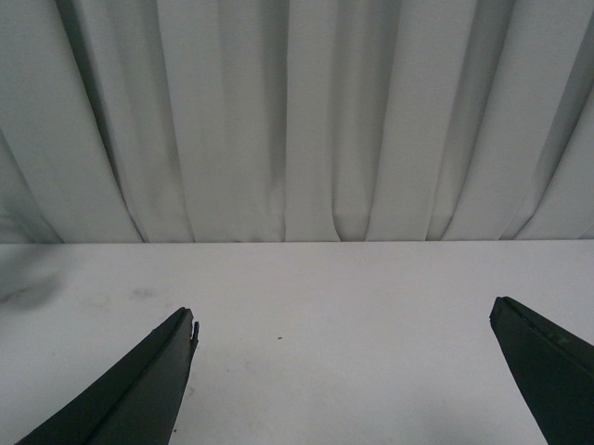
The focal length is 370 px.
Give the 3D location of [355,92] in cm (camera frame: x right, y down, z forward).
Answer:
(7.3, -16.8, 45.9)

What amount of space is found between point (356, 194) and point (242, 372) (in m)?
0.291

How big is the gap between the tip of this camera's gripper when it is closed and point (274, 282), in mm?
412

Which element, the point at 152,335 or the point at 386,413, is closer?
the point at 152,335

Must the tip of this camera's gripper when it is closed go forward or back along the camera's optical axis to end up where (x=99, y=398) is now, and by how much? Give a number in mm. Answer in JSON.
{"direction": "back", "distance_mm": 30}

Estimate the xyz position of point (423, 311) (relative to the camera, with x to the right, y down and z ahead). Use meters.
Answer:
(0.156, 0.105, 0.456)

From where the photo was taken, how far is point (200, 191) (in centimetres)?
53.0

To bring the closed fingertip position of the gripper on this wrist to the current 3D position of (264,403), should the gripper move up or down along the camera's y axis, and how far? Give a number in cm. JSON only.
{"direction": "down", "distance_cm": 14.6}

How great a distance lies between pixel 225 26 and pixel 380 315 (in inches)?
15.06

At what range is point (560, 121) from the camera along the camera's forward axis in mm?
475

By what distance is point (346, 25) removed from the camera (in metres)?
0.415

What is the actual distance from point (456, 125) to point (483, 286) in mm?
217

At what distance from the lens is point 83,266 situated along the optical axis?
0.543 m

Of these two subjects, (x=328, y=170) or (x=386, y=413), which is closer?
(x=386, y=413)

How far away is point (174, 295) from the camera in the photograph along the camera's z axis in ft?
1.599

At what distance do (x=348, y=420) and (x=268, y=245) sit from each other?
30.2 cm

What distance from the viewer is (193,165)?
0.504m

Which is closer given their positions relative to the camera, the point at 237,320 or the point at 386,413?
the point at 386,413

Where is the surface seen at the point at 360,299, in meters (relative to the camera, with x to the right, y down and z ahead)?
(0.081, 0.094, 0.475)

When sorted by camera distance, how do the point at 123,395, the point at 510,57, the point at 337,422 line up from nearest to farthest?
the point at 123,395, the point at 337,422, the point at 510,57

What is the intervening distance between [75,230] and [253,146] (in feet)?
1.070

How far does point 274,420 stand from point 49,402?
223 millimetres

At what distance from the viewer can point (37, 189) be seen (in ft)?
1.742

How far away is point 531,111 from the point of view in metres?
0.450

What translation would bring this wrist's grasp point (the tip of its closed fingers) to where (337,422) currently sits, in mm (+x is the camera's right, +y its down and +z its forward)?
(29, 156, 234)

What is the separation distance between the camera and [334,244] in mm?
581

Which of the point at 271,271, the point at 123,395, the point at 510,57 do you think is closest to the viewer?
the point at 123,395
